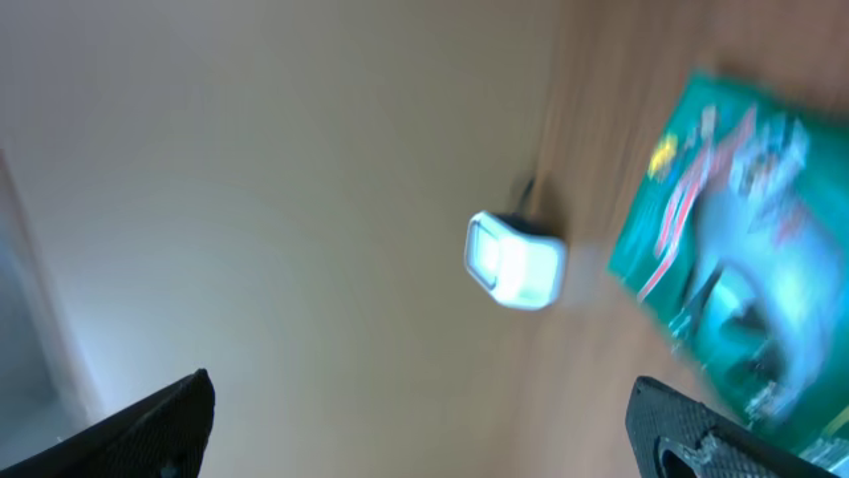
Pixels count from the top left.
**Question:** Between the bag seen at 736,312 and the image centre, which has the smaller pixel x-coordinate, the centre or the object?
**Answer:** the centre

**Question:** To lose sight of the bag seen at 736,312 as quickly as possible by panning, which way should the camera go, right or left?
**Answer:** left

